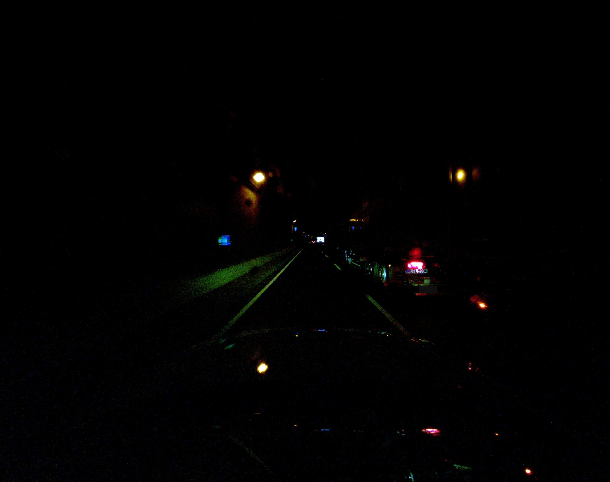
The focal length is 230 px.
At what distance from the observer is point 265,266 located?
40.5ft

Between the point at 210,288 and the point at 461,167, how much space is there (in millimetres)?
6023

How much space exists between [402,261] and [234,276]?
5.49m

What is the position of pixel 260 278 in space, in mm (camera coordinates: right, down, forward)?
(-1864, 1491, 8801)

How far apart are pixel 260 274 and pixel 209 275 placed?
12.1 ft

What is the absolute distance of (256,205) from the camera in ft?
37.0

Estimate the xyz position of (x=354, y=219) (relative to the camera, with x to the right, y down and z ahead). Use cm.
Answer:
(218, -97, 1105)

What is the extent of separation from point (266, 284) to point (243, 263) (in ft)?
4.83

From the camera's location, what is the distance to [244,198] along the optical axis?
30.0ft

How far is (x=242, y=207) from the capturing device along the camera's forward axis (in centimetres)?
895

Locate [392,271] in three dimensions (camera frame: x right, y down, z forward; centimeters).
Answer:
(238, 91, 651)

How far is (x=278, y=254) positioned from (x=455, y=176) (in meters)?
16.2

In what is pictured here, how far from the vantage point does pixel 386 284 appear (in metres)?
6.91

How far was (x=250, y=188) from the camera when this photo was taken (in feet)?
33.6

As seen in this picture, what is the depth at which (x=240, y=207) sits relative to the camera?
8662 millimetres

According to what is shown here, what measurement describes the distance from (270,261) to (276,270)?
318 centimetres

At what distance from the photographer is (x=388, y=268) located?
21.8 ft

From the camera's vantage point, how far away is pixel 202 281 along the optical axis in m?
5.66
